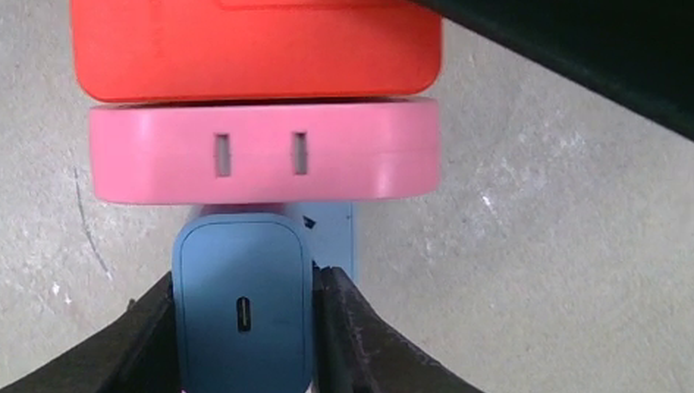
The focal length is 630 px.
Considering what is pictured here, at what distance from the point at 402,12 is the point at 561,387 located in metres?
0.164

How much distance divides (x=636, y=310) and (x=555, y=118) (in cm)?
7.2

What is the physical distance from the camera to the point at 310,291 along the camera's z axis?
0.128 metres

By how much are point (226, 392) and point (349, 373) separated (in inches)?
2.05

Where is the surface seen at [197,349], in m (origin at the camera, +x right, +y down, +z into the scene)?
(-0.030, 0.031, 0.126)

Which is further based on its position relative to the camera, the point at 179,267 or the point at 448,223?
the point at 448,223

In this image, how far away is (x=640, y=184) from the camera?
20.8 centimetres

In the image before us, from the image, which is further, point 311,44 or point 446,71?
point 446,71

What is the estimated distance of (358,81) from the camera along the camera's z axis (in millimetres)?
103

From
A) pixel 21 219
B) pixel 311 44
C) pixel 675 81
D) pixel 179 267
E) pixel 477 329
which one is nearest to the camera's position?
pixel 675 81

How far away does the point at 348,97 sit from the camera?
0.107 metres

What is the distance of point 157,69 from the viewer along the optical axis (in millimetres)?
97

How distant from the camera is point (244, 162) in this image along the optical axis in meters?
0.104

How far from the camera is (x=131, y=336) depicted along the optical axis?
0.096 meters

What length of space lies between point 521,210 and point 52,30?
5.98 inches

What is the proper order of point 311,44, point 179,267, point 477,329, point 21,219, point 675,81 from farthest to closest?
point 477,329 > point 21,219 > point 179,267 > point 311,44 > point 675,81

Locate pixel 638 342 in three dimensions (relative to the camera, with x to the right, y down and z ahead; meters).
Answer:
(0.097, 0.049, 0.221)

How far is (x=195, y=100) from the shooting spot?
0.334ft

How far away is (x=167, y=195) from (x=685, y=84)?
7.5cm

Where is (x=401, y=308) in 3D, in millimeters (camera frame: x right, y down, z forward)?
(17, 36, 206)

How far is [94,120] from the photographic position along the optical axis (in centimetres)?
10.3

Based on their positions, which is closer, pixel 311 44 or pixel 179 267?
pixel 311 44
